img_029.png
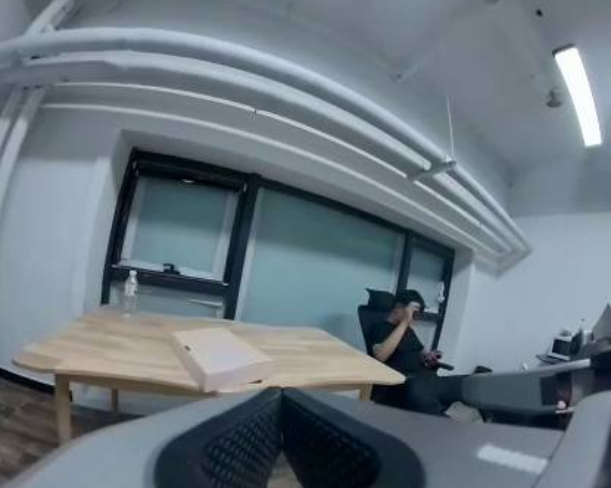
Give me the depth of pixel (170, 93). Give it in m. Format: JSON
{"answer_m": 1.09}
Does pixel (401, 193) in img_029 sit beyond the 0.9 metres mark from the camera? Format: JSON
{"answer": true}
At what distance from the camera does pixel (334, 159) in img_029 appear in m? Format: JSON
{"answer_m": 1.66}
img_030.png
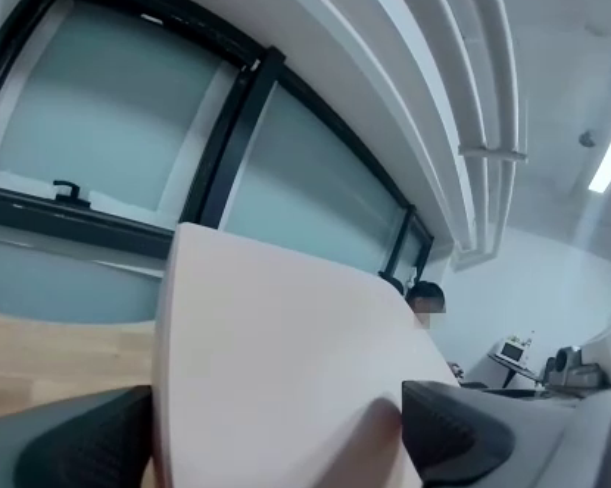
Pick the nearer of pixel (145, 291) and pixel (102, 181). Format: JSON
{"answer": "pixel (102, 181)"}
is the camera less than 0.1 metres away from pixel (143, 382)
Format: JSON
{"answer": false}
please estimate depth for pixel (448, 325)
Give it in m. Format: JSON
{"answer_m": 2.93}
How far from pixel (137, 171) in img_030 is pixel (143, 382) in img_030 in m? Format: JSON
{"answer_m": 0.70}
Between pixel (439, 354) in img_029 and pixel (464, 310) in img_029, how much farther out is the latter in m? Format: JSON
{"answer_m": 1.09}
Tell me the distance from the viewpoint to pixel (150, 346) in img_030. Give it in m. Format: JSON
{"answer_m": 0.35}
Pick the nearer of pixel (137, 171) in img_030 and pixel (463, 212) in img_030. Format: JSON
{"answer": "pixel (137, 171) in img_030"}
